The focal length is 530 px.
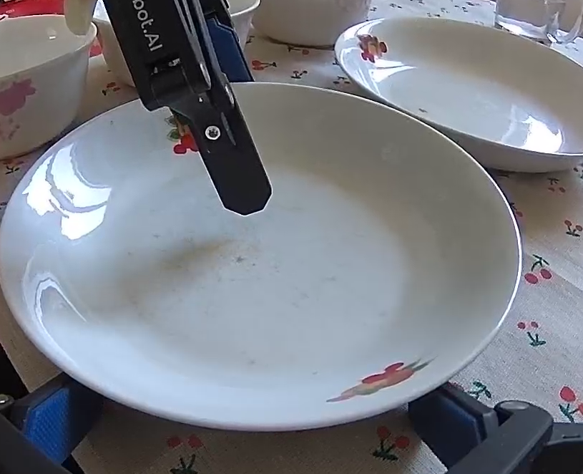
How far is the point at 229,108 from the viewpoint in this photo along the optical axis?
0.527 feet

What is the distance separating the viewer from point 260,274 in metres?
0.171

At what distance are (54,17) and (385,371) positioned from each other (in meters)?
0.269

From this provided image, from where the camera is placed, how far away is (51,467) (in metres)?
0.066

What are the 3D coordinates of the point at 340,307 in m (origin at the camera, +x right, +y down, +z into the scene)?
(0.015, 0.022, 0.163)

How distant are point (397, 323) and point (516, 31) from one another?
399mm

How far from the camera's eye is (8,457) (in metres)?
0.067

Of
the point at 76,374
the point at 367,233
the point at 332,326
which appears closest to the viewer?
the point at 76,374

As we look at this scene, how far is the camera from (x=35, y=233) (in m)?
0.148

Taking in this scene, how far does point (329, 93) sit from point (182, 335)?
11.5 centimetres

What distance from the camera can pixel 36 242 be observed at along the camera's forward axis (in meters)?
0.147

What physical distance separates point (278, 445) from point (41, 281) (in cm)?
8.2

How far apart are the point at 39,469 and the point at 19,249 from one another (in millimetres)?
89

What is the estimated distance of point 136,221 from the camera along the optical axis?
17.9 centimetres

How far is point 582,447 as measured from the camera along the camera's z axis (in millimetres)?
78

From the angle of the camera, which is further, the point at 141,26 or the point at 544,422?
the point at 141,26

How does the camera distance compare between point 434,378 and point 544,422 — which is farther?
point 434,378

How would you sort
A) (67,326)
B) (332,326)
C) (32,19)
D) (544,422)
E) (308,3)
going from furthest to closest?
(308,3) → (32,19) → (332,326) → (67,326) → (544,422)

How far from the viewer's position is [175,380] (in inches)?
5.47

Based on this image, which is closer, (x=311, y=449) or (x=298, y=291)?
(x=311, y=449)

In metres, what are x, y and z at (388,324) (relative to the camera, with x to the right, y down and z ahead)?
(0.029, 0.026, 0.157)

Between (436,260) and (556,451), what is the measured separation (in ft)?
0.313

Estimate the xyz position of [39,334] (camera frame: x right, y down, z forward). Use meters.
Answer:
(-0.059, 0.023, 0.114)
